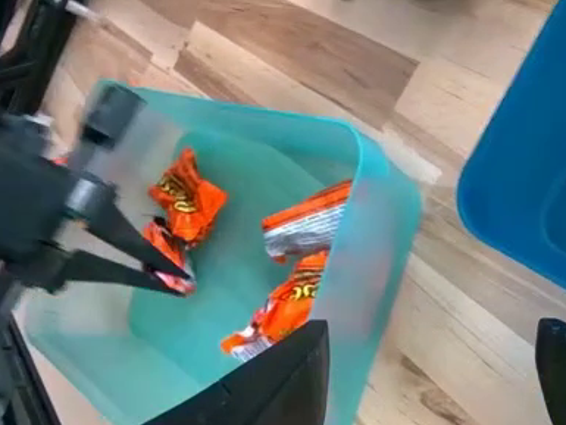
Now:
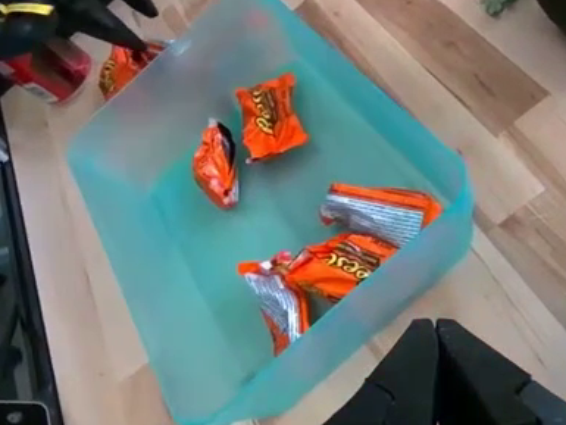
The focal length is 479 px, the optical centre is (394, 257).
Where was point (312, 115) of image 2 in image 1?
[220, 170]
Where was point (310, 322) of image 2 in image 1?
hidden
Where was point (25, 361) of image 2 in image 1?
out of view
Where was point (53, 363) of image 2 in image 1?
out of view
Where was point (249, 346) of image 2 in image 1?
hidden
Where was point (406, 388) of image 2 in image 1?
on the gripper
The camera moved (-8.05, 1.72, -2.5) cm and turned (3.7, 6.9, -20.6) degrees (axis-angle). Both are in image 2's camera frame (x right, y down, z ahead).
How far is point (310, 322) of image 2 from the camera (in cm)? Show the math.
In image 1: hidden, so can't triangulate
Depth by eye ≈ 29.2 cm
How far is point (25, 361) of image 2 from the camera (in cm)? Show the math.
In image 1: out of view, so can't triangulate
Depth by eye ≈ 36.7 cm
